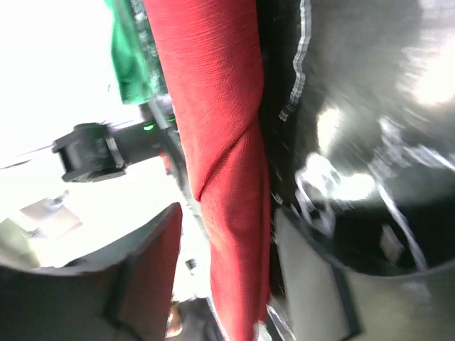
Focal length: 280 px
How far from the tips of my gripper is the cloth seen at 224,135? Give it in inches. Leave out the unit.
Answer: 1.9
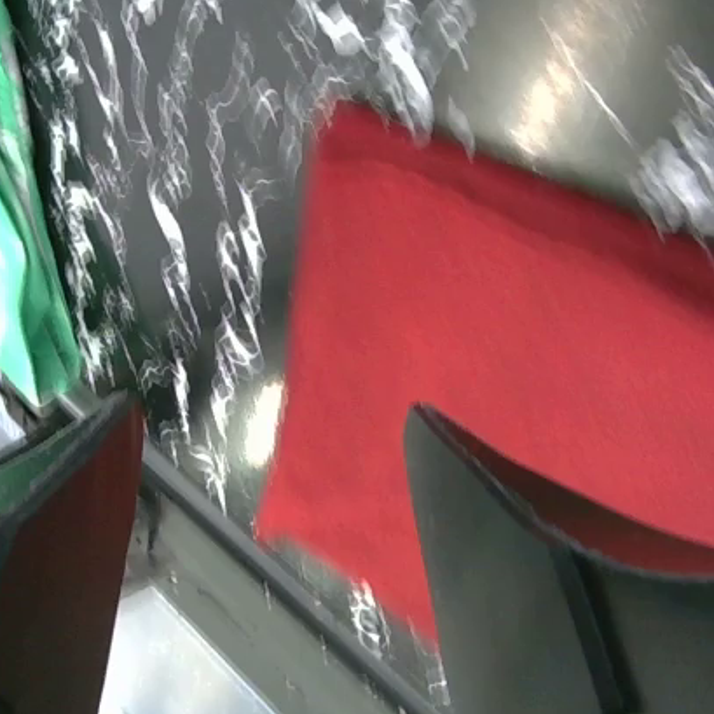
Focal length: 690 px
How far from the tips of my gripper is the napkin seen at 547,353? Give it in inches. Leave out the unit.
Answer: 5.3
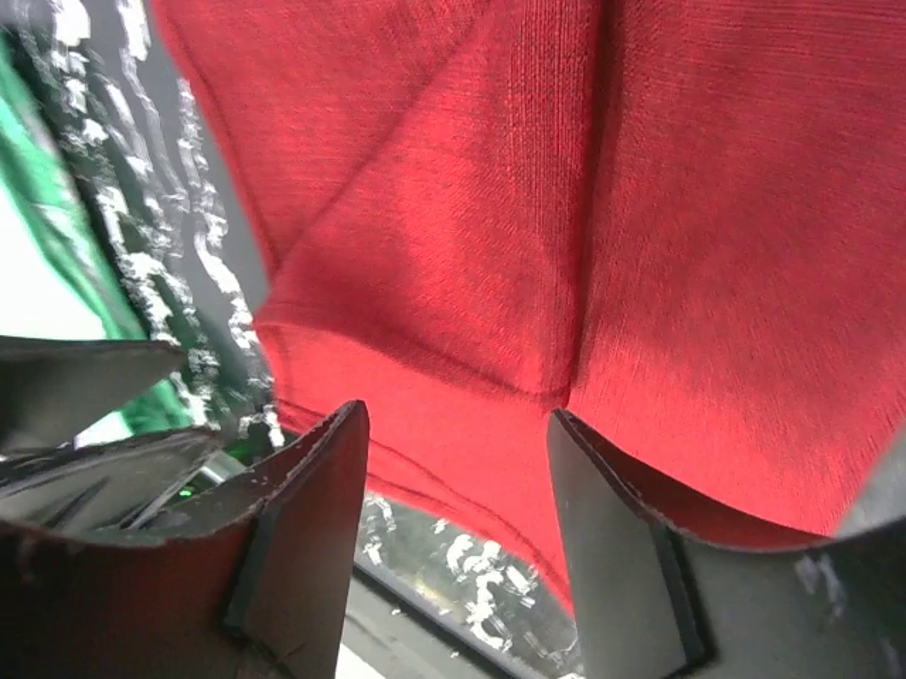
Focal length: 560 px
How far from the tips of my gripper is the creased napkin seen at 565,211? Give it in inches. Leave out the unit.
Answer: 2.5
